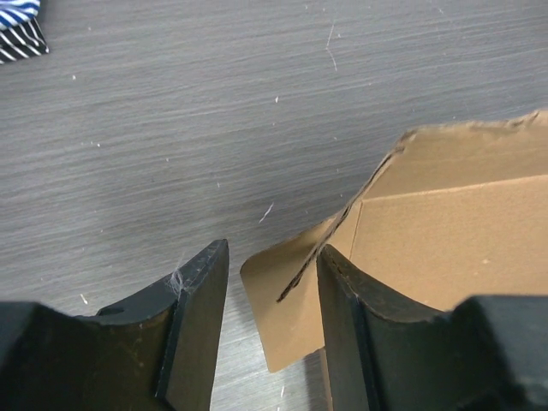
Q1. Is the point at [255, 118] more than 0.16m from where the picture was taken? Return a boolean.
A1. true

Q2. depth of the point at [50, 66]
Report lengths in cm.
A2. Maybe 32.3cm.

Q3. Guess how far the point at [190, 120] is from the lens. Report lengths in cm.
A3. 34.1cm or so.

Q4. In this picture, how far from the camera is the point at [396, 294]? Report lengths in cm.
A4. That's 8.7cm.

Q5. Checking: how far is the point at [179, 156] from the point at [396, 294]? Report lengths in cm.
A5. About 28.7cm.

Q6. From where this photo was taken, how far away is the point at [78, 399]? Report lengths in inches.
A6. I'd estimate 1.7in.

